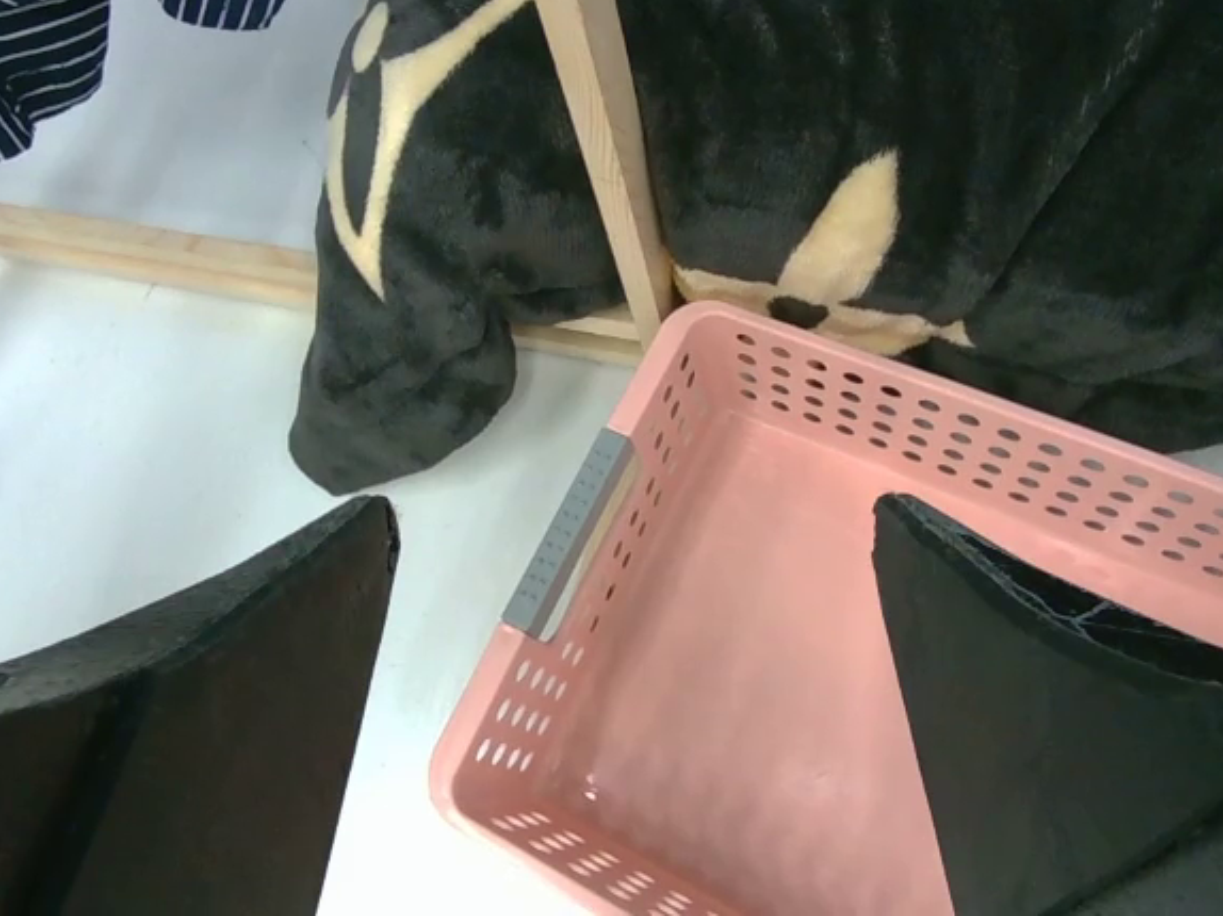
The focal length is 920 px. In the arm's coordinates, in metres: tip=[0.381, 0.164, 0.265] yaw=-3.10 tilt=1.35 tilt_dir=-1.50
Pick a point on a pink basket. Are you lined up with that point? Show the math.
Pink basket: at (765, 684)
Where the gripper would land, going straight down: (727, 719)
Offset right in the picture ≈ 0.017 m
Offset up in the picture ≈ 0.013 m
Picture right, in the arm's axes = (cos(yaw), sin(yaw)) = (cos(-3.10), sin(-3.10)) = (-0.999, -0.042)
Picture up, in the arm's axes = (-sin(yaw), cos(yaw)) = (0.042, -0.999)
Move = offset right × picture right + offset up × picture up = 0.017 × (-0.999, -0.042) + 0.013 × (0.042, -0.999) = (-0.016, -0.014) m
Goal = tip + move = (0.381, 0.164) + (-0.016, -0.014) = (0.365, 0.150) m
Length of the move = √((-0.016)² + (-0.014)²) = 0.021 m
Lined up (within 0.02 m)? 0.021 ≥ 0.02, so no
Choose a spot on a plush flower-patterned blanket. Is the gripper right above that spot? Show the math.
Plush flower-patterned blanket: at (1126, 148)
Where the gripper would land, going straight down: (727, 719)
Offset right in the picture ≈ 0.134 m
Offset up in the picture ≈ 0.136 m
Picture right, in the arm's axes = (cos(yaw), sin(yaw)) = (cos(-3.10), sin(-3.10)) = (-0.999, -0.042)
Picture up, in the arm's axes = (-sin(yaw), cos(yaw)) = (0.042, -0.999)
Move = offset right × picture right + offset up × picture up = 0.134 × (-0.999, -0.042) + 0.136 × (0.042, -0.999) = (-0.128, -0.141) m
Goal = tip + move = (0.381, 0.164) + (-0.128, -0.141) = (0.253, 0.023) m
Length of the move = √((-0.128)² + (-0.141)²) = 0.190 m
Lined up (within 0.02 m)? 0.190 ≥ 0.02, so no
